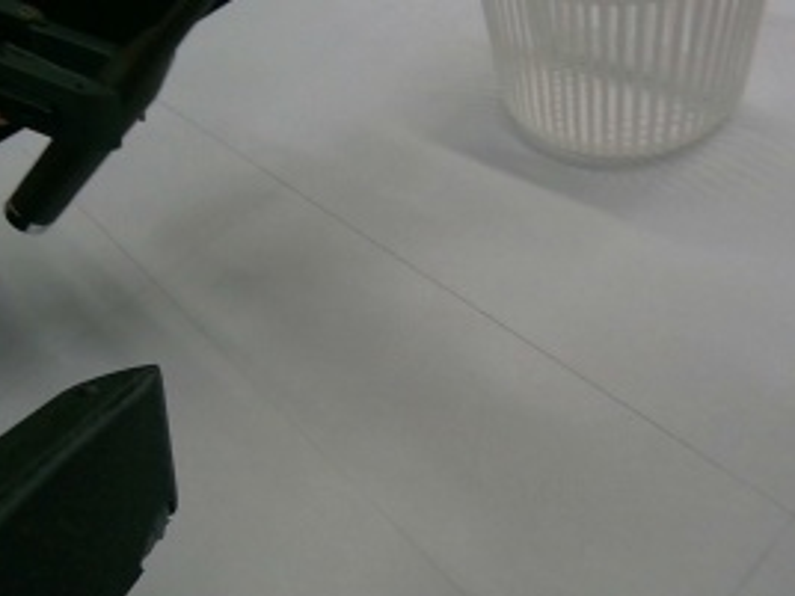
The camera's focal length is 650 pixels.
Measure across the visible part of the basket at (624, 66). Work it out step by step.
Real span ≈ 11.7 cm
Edges: (496, 83), (743, 83)
Span in pixels = 743 - 496 = 247 px
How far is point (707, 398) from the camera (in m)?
0.237
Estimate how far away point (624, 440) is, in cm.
23.5
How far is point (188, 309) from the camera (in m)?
0.332
